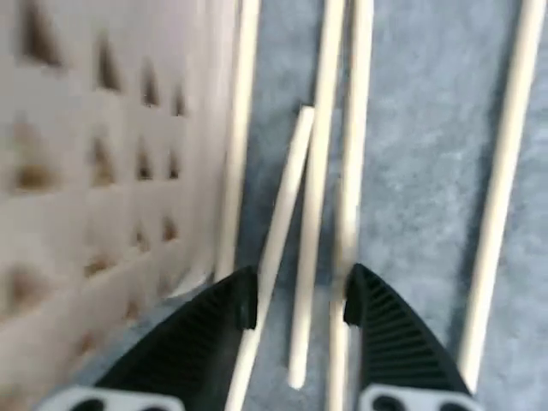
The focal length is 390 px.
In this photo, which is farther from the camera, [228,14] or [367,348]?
[228,14]

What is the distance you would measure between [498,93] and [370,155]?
41mm

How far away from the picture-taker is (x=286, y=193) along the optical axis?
124 millimetres

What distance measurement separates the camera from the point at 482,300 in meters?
0.121

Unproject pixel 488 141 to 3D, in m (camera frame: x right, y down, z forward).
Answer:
(0.061, -0.019, 0.117)

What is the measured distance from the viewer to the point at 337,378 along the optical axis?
130 mm

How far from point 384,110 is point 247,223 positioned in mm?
57

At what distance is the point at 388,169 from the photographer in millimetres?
122

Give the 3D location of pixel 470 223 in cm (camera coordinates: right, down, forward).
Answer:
(5.8, 0.5, 12.1)

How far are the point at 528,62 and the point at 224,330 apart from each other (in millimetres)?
112

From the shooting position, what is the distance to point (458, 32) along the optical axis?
0.111m

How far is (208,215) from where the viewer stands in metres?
0.127

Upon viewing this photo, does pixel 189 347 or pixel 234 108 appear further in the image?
pixel 234 108

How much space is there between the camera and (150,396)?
0.243 feet

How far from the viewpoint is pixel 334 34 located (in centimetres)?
11.7

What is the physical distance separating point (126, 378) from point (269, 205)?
0.219ft

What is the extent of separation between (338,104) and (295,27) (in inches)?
1.04

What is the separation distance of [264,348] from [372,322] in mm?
50

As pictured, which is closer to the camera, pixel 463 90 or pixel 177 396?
pixel 177 396

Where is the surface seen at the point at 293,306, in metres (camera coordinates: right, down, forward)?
(0.003, 0.034, 0.132)

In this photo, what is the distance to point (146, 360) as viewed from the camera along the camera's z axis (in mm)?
85
